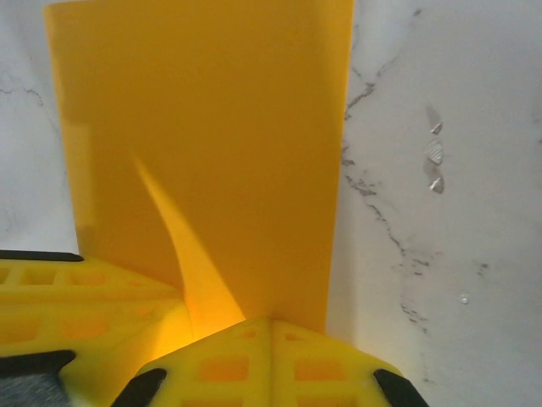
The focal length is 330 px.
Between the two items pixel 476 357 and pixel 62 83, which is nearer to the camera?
pixel 476 357

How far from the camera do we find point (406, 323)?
70 millimetres

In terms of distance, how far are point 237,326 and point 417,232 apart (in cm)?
4.8

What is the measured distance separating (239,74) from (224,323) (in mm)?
71

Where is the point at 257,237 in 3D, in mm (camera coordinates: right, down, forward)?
(-4, 8, 88)

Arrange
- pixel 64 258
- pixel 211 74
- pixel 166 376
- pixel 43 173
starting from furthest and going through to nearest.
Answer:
pixel 43 173
pixel 64 258
pixel 211 74
pixel 166 376

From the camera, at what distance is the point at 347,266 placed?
0.07 meters

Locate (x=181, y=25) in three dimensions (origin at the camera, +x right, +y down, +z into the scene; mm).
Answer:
(-23, -47, 85)

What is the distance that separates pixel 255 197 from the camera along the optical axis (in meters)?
0.09

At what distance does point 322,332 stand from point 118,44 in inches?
4.00

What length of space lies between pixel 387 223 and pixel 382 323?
2.3cm

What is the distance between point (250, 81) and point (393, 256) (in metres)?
0.05

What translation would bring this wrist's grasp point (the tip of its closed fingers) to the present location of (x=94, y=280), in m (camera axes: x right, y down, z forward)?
(-0.055, -0.013, 0.009)

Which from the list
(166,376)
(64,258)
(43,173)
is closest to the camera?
(166,376)

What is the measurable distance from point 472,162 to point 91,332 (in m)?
0.09

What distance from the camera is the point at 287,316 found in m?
0.09

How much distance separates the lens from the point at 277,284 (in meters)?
0.09

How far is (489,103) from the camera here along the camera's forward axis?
2.11 inches

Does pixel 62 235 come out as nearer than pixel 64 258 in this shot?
No

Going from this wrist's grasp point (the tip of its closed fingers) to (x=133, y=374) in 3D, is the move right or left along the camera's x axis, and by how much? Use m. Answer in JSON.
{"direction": "left", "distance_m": 0.032}

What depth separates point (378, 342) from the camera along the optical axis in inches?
2.93

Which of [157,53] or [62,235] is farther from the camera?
[62,235]

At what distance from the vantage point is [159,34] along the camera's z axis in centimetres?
9.0

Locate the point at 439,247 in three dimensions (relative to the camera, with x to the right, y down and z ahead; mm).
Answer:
(32, 8, 63)

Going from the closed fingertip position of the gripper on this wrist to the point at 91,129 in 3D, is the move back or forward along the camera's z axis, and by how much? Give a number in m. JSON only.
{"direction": "forward", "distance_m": 0.026}

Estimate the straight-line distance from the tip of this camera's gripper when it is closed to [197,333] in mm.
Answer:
29

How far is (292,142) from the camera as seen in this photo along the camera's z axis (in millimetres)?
76
